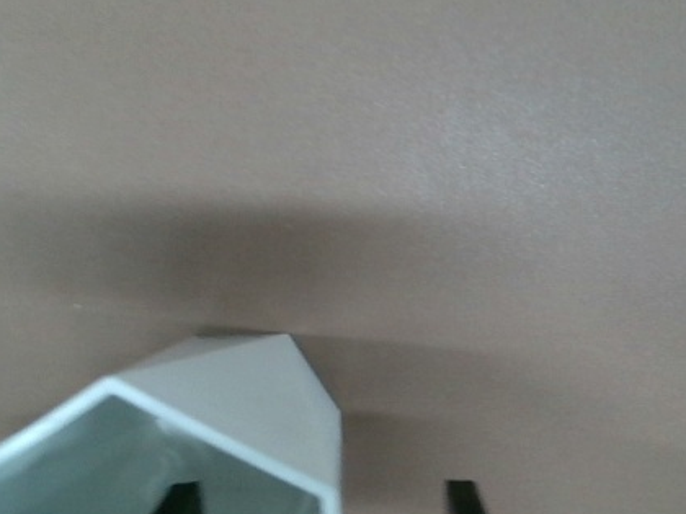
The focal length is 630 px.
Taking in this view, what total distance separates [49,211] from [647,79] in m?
0.192

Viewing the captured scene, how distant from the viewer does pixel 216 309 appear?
0.676ft

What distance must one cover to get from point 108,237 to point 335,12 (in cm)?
10.1

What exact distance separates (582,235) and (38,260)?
0.573 feet

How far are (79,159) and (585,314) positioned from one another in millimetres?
169

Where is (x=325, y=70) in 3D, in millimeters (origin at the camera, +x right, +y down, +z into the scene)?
(-5, -57, 197)

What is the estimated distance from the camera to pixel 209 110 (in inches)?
7.87

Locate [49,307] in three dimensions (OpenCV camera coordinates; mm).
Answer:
(-96, 17, 210)

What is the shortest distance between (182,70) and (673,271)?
16.7 cm

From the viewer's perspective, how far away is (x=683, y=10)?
0.188m

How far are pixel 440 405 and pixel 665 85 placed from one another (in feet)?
0.400

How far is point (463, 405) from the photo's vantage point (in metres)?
0.204

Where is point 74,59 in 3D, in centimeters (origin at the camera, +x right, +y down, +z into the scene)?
(-8.4, -6.1, 20.1)

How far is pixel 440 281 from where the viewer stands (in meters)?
0.201

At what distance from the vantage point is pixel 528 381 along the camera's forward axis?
202 millimetres

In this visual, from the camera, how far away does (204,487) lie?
0.191m

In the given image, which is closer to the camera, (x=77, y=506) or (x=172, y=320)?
(x=77, y=506)

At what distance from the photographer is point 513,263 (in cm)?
19.9

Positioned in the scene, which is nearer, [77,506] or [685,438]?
[77,506]

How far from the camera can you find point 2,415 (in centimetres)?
21.4

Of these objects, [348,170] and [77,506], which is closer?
[77,506]
